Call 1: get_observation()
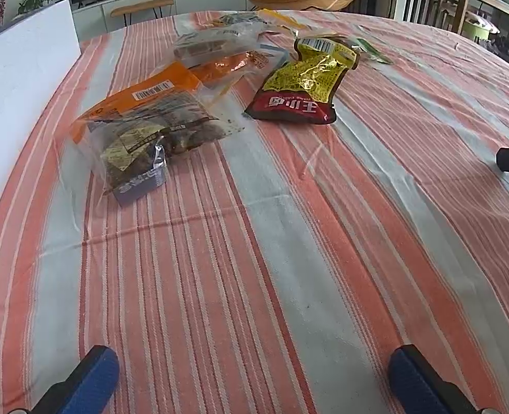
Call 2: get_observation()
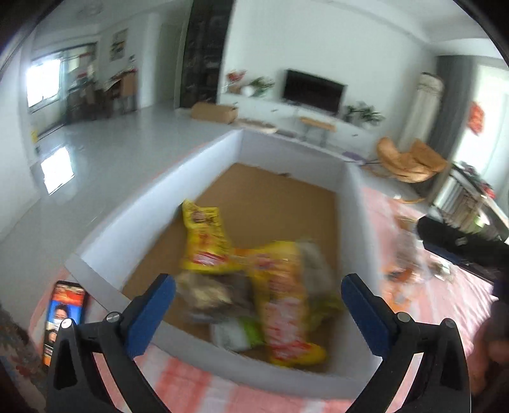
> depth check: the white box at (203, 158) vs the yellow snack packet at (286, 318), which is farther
white box
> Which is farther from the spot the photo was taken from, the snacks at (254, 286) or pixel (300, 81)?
pixel (300, 81)
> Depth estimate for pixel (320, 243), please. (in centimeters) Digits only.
33.9
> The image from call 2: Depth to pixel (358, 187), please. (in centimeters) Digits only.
32.7
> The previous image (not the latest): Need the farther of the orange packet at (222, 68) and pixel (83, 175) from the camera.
orange packet at (222, 68)
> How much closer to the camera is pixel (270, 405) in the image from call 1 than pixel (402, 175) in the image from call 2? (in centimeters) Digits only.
137.6
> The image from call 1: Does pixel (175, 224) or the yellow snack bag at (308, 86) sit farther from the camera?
yellow snack bag at (308, 86)
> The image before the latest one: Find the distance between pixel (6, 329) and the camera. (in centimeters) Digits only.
10.8
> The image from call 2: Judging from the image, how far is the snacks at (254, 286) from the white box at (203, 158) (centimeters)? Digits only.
25.9
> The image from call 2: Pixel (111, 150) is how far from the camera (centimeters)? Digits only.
172.9
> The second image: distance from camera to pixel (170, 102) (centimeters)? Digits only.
323.9
